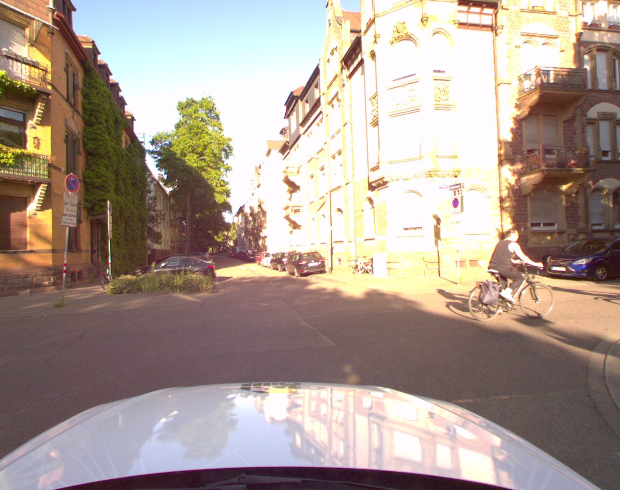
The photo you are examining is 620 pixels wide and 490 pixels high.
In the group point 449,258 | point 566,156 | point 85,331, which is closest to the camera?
point 85,331

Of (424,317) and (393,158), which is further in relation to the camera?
(393,158)

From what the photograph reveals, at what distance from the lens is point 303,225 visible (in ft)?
108

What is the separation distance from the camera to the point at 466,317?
7.54 meters

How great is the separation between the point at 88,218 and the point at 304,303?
1446 cm

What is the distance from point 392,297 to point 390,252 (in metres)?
7.60

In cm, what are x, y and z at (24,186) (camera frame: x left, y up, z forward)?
(1106, 221, 1303)

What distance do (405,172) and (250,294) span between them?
924 cm

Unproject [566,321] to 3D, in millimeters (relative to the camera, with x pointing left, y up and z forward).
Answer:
(-4584, -1366, 7323)

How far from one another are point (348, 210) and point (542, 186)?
30.7ft

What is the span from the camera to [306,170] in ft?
106

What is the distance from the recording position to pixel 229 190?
35.8 metres

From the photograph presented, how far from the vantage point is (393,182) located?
58.8 ft

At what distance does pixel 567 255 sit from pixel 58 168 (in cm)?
2100

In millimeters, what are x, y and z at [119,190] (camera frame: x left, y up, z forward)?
(13061, 3653, 23735)

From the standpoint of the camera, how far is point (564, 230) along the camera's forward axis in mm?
19017

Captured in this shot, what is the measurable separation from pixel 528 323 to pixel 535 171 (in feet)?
42.5

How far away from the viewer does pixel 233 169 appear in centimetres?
3632

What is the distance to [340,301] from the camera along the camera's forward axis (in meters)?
9.76

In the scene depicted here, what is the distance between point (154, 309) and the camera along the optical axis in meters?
9.37

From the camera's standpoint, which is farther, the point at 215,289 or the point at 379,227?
the point at 379,227

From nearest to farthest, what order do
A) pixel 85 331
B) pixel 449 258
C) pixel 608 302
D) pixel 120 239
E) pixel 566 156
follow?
pixel 85 331 < pixel 608 302 < pixel 449 258 < pixel 566 156 < pixel 120 239

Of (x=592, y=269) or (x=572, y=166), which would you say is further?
(x=572, y=166)
